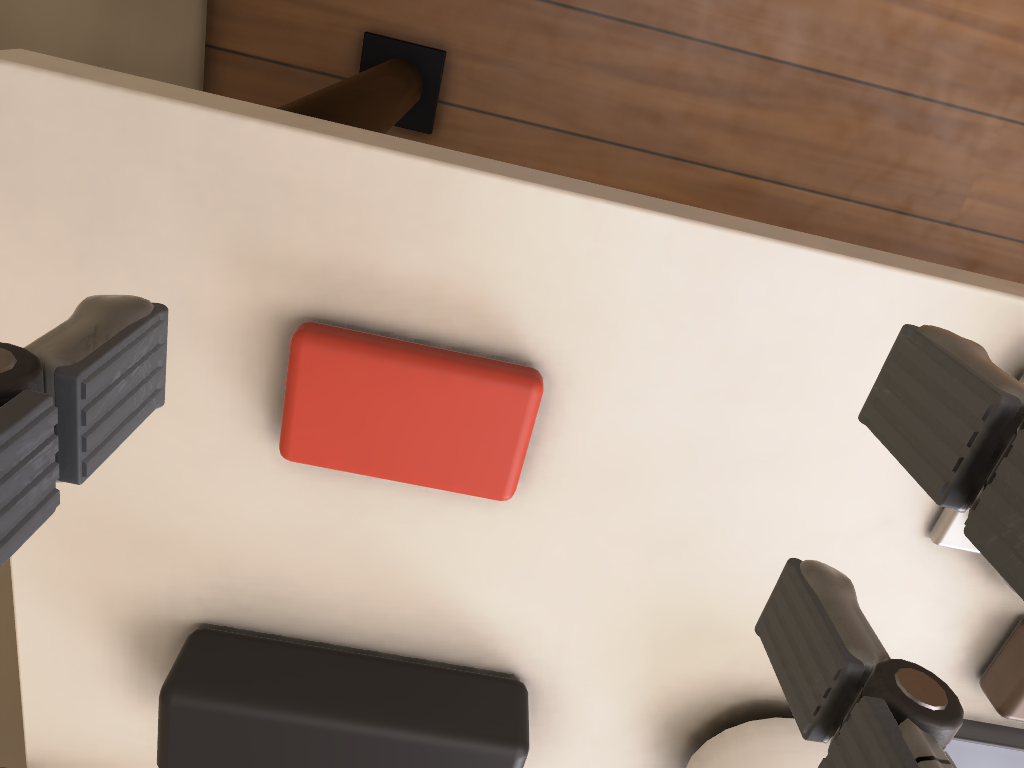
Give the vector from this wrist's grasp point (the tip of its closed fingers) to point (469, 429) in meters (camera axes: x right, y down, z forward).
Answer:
(-0.016, 0.010, 0.156)

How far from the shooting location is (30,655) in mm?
381

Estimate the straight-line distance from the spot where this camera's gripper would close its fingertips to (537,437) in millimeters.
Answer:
179

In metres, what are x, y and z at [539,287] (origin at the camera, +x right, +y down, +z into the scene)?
(0.011, -0.037, 0.295)

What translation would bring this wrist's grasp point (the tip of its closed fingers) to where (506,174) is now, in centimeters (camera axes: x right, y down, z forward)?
(-0.1, -8.5, 13.4)

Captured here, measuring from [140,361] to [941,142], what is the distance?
110.1 cm

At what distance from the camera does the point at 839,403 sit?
318 mm

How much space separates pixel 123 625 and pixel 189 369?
0.493 ft

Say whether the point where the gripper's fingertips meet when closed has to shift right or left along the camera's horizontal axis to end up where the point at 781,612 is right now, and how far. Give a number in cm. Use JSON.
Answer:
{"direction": "right", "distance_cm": 5.7}

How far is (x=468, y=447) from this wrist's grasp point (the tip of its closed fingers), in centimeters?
16.1

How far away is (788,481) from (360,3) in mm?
823

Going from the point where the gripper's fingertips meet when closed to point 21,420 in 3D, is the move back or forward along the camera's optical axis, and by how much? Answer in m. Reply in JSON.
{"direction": "back", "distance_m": 0.050}

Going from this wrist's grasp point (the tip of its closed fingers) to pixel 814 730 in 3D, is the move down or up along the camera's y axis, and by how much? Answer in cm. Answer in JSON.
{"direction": "down", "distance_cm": 5.6}

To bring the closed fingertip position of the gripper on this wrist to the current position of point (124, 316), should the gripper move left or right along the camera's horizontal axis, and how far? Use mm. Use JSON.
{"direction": "left", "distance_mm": 63}

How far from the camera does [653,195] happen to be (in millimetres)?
1015

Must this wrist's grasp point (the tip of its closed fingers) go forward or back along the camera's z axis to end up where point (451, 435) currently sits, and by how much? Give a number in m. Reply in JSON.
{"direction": "forward", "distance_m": 0.157}

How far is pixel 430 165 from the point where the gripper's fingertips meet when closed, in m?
0.16

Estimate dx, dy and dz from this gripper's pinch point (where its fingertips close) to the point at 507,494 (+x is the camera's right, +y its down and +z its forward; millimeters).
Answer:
(-1, 38, 170)

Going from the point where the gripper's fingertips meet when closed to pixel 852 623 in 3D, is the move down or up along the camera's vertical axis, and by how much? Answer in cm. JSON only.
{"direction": "down", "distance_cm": 3.7}

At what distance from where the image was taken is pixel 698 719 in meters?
0.40
